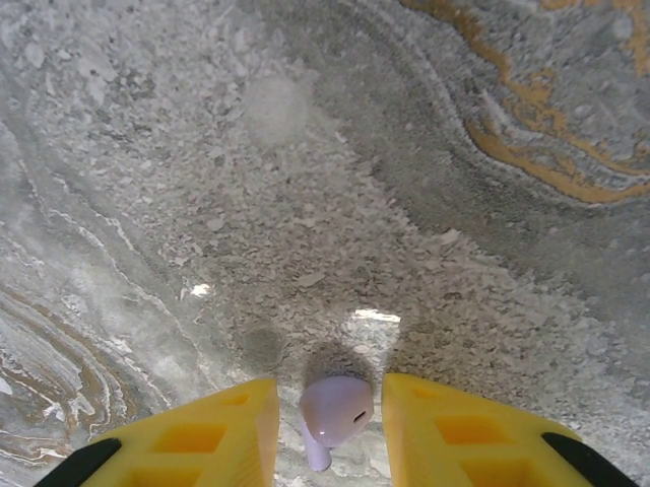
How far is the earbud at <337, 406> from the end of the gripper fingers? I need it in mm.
4 mm away.
